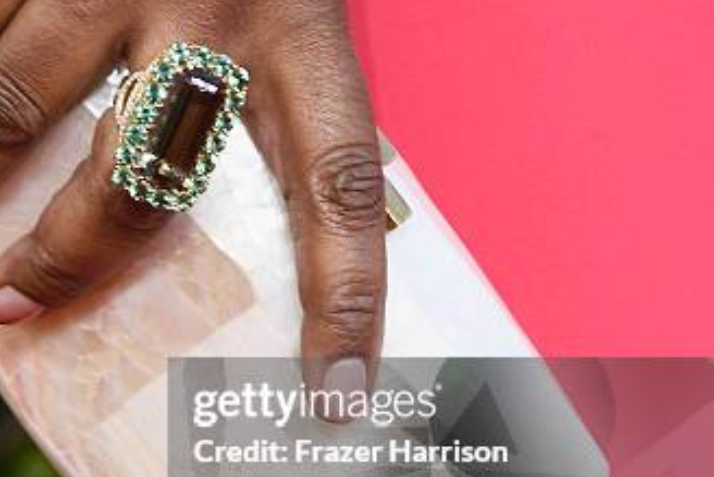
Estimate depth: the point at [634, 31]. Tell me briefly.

The camera is 63.8 cm from the point at [634, 31].

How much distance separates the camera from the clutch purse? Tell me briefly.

Maybe 58.2 cm.

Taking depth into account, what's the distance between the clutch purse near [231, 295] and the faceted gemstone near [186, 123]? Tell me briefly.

I get 3.8 cm.

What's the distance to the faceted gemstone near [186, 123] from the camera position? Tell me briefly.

I'd say 56.9 cm.

